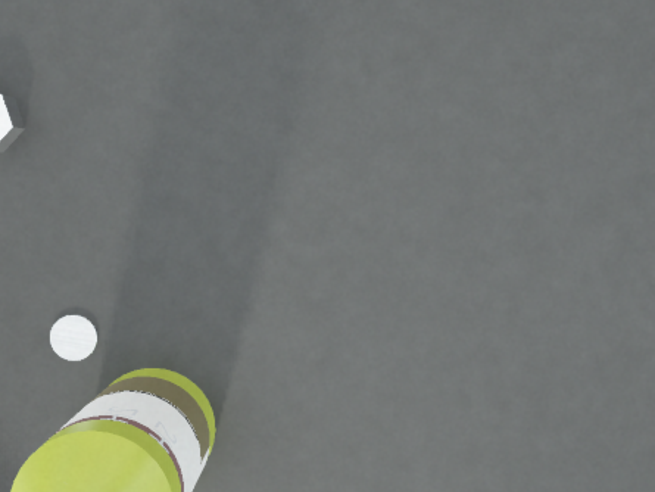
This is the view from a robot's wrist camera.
> What's the distance to point (289, 475) from the camera position?
(A) 29.2 in
(B) 14.5 in
(C) 3.6 in
(D) 7.2 in
B
> Compare the depth of the coin @ (74, 338) and the bottle @ (109, 483); which is closer to the camera?
(A) the coin
(B) the bottle
B
> How distant is the coin @ (74, 338) from point (90, 385)?
(A) 0.9 in
(B) 0.5 in
A
> Point (90, 385) is how far from the camera?
(A) 14.4 in
(B) 39.6 in
(C) 20.2 in
(D) 28.3 in
A
> Along the viewing direction, how far away is point (530, 427)?
(A) 29.6 in
(B) 61.3 in
(C) 6.9 in
(D) 14.3 in
D
> Estimate the true distance between the bottle @ (109, 483) and point (289, 475).
(A) 2.6 in
(B) 4.8 in
B
> How far is it from point (629, 180) over to point (292, 68)?
(A) 6.6 in
(B) 1.7 in
(C) 3.3 in
A
